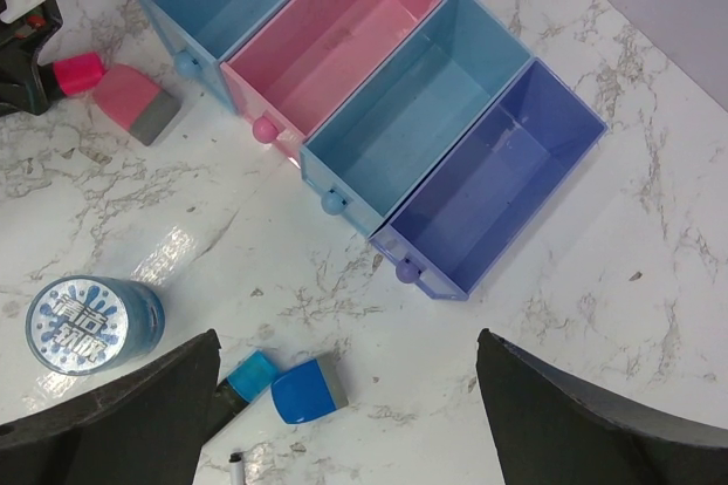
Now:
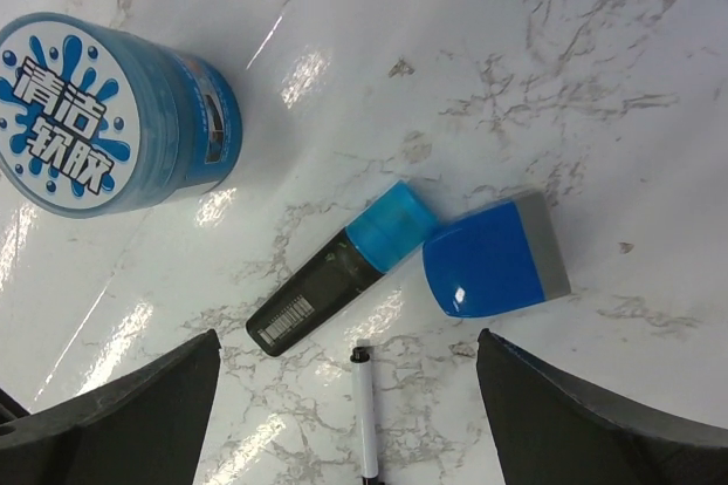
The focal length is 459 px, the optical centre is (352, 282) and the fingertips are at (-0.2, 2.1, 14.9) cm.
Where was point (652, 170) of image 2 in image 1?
[381, 340]
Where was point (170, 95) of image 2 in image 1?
[138, 311]
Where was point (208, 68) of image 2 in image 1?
[149, 291]
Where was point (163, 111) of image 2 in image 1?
[136, 320]
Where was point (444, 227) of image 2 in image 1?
[282, 374]
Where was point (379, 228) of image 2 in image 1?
[246, 376]
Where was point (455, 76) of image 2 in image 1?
[284, 297]
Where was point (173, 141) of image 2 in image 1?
[138, 333]
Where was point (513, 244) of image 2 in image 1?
[317, 380]
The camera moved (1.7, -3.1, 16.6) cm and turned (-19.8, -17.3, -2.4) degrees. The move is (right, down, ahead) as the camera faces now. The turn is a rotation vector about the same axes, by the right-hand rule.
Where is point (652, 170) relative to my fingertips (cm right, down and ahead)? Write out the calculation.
In image 1: (381, 340)
Lens distortion: small
Without the rotation = (381, 340) rotated by (19.8, 17.3, 2.4) degrees = (531, 181)
Parallax in x = 531 - 652 = -121 px
Pixels from centre = 531 - 352 = 179 px
Depth = (focal length * move right - pixels from centre * move ahead) / parallax = (459 * 1.7 - 179 * 16.6) / (-121) = (780.3 - 2971.4) / (-121) = -2191.1 / (-121) = 18.1 cm
Right of the camera ~ 12.0 cm
Down from the camera ~ -4.5 cm
Offset = (right, down, depth) - fingertips = (12.0, -4.5, 18.1) - (-0.2, 2.1, 14.9) = (12.2, -6.6, 3.2) cm
Would the fingertips close on that exact spot? no
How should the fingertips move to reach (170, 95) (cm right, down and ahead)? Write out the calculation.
In image 1: (138, 311)
Lens distortion: small
Without the rotation = (138, 311) rotated by (19.8, 17.3, 2.4) degrees = (288, 146)
Parallax in x = 288 - 170 = 118 px
Pixels from centre = 288 - 352 = -64 px
Depth = (focal length * move right - pixels from centre * move ahead) / parallax = (459 * 1.7 - (-64) * 16.6) / 118 = (780.3 - (-1062.4)) / 118 = 1842.7 / 118 = 15.6 cm
Right of the camera = (x - centre x) * depth / focal length = (170 - 352) * 15.6 / 459 = -6.2 cm
Down from the camera = (y - centre y) * depth / focal length = (95 - 282) * 15.6 / 459 = -6.4 cm
Offset = (right, down, depth) - fingertips = (-6.2, -6.4, 15.6) - (-0.2, 2.1, 14.9) = (-6.0, -8.5, 0.7) cm
Would the fingertips close on that exact spot? no
